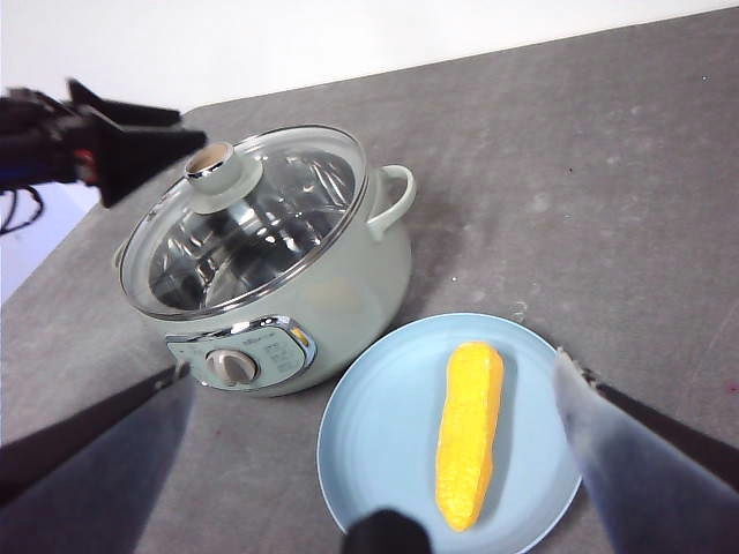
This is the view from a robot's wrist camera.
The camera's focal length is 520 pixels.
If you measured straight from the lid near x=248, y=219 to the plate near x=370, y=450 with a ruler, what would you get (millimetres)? Roughly 260 millimetres.
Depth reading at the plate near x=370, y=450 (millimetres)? Roughly 405 millimetres.
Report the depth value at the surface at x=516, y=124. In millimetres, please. Roughly 633 millimetres.
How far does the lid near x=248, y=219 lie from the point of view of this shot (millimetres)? Roughly 527 millimetres.
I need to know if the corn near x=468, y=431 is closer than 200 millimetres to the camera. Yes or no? No.
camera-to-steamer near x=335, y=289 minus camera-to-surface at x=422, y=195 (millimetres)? Roughly -205 millimetres.
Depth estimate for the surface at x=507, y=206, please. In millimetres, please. Roughly 543 millimetres.
